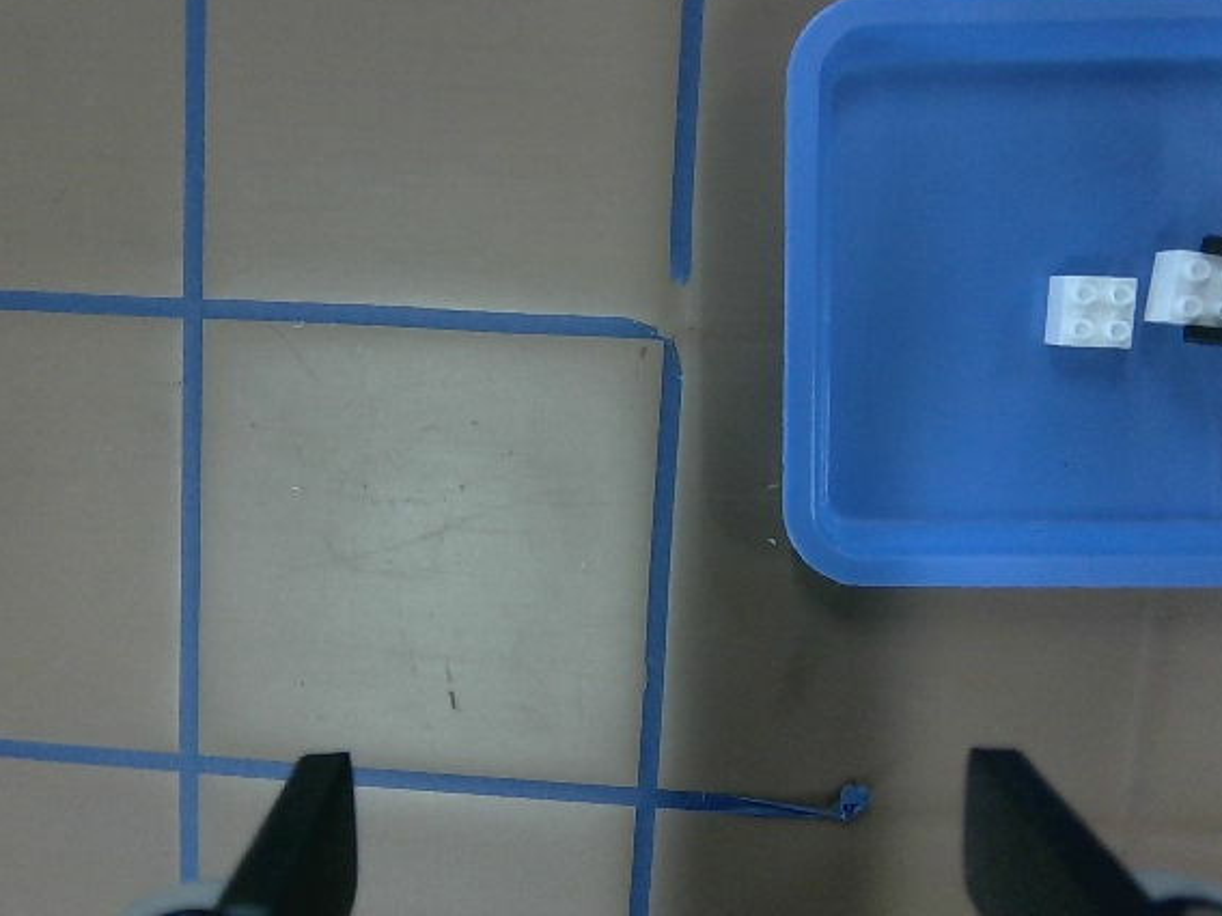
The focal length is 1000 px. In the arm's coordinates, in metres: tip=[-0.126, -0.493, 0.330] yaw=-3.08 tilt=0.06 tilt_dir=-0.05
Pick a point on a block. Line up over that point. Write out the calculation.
Block: at (1091, 311)
Spot straight below the gripper: (655, 451)
Offset right in the image: about 0.198 m
Offset up in the image: about 0.067 m
Image right, in the arm's axes = (cos(yaw), sin(yaw)) = (cos(-3.08), sin(-3.08)) = (-0.998, -0.062)
Image up, in the arm's axes = (-sin(yaw), cos(yaw)) = (0.062, -0.998)
Move = offset right * image right + offset up * image up = 0.198 * (-0.998, -0.062) + 0.067 * (0.062, -0.998) = (-0.193, -0.079) m
Target = tip + move = (-0.126, -0.493) + (-0.193, -0.079) = (-0.319, -0.572) m
Length of the move = sqrt((-0.193)^2 + (-0.079)^2) = 0.209 m
Lined up to begin with (within 0.02 m)? 0.209 >= 0.02, so no
